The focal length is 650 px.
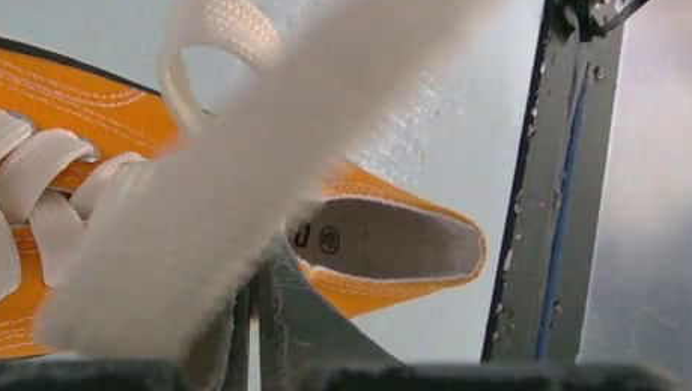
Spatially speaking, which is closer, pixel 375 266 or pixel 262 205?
pixel 262 205

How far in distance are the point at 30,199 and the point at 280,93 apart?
0.10 meters

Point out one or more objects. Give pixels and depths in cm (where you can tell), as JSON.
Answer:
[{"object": "sneaker", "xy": [38, 84], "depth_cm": 15.2}, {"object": "white lace", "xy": [271, 148]}]

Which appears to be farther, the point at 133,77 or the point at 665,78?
the point at 665,78

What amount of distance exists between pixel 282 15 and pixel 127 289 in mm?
219

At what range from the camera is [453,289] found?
371 mm

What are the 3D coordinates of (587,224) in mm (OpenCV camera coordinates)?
(175, 21, 500)

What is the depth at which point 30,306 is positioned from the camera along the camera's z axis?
0.14 metres

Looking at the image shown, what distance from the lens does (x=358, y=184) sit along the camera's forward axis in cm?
22.3

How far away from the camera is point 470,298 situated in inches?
15.11

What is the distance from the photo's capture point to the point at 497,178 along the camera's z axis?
405 millimetres

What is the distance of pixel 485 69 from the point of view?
0.39m

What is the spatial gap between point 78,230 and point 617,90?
500 millimetres

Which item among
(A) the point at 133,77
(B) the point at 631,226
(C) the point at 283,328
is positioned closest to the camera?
(C) the point at 283,328

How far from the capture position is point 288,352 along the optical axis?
0.260ft

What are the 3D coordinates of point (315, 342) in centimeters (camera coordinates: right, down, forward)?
(-0.4, 1.9, 8.4)

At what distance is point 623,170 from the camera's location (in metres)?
0.56

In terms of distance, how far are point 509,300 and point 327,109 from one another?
1.231 feet
